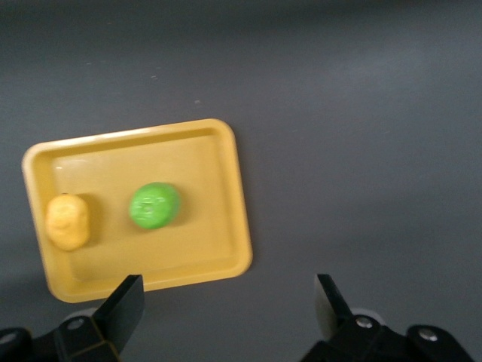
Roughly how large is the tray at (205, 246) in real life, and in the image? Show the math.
Physical size: about 32.5 cm
Opposite edges: (35, 226), (242, 193)
Size in pixels = sqrt((242 - 35)^2 + (226 - 193)^2) = 210 px
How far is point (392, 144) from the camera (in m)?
0.515
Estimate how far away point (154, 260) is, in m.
0.500
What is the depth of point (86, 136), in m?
0.474
